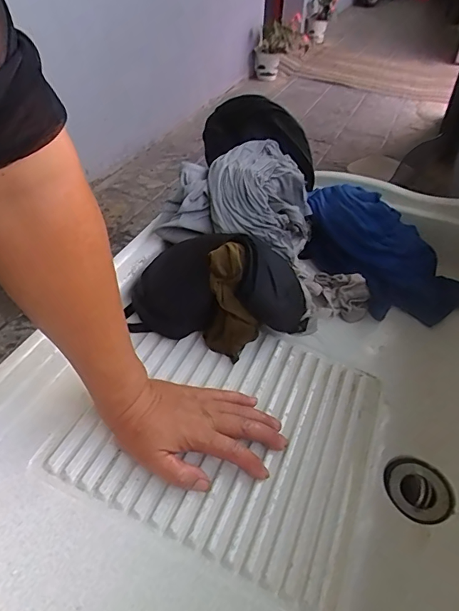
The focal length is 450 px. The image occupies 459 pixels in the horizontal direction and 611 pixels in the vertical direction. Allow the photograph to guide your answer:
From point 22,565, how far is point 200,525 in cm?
13.9

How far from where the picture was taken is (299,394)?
0.50 meters

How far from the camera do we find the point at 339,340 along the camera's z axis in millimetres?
564

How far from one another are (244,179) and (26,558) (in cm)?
44.6

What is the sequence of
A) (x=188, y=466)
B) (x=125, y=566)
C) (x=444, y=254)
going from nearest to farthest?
(x=125, y=566) < (x=188, y=466) < (x=444, y=254)

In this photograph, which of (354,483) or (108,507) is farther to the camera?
(354,483)

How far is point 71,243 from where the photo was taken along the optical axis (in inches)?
11.53

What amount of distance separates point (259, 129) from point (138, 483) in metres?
0.49

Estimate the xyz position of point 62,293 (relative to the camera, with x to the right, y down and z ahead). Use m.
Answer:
(-0.116, -0.008, 0.310)

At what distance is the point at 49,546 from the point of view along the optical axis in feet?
1.15

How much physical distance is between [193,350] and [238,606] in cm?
25.4

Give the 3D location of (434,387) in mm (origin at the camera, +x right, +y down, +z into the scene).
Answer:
(246, 99, 538)

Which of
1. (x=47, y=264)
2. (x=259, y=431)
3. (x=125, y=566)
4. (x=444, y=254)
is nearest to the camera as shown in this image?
(x=47, y=264)

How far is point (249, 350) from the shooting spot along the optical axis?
0.52 meters

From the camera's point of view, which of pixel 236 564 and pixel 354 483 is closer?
pixel 236 564

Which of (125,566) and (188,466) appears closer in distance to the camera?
(125,566)

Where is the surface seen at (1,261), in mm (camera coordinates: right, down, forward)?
(-152, -29, 298)

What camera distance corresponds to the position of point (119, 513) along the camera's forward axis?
0.38 metres

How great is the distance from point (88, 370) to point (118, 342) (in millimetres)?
32

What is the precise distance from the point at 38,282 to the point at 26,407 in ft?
0.57

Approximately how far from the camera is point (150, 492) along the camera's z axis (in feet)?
1.27

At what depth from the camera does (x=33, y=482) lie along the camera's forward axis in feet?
1.25

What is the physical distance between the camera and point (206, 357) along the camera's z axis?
1.692 feet
